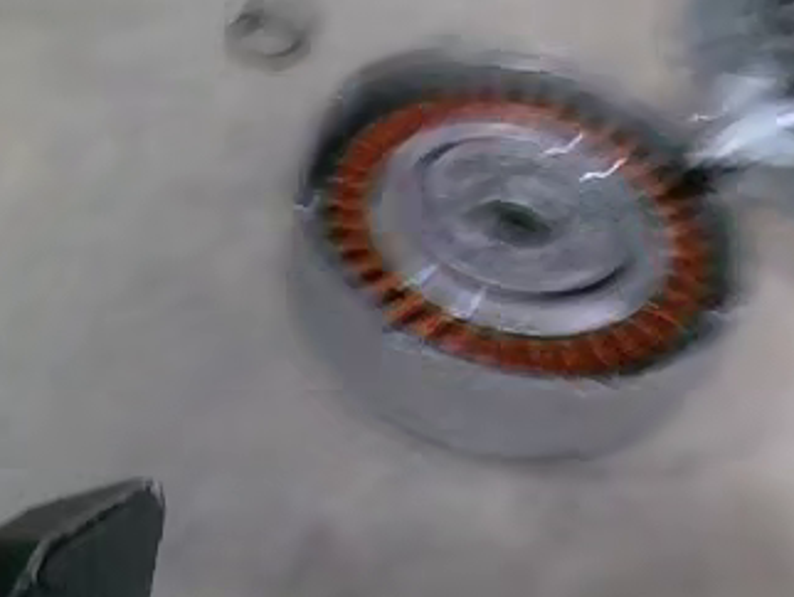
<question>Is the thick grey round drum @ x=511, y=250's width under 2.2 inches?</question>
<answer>no</answer>
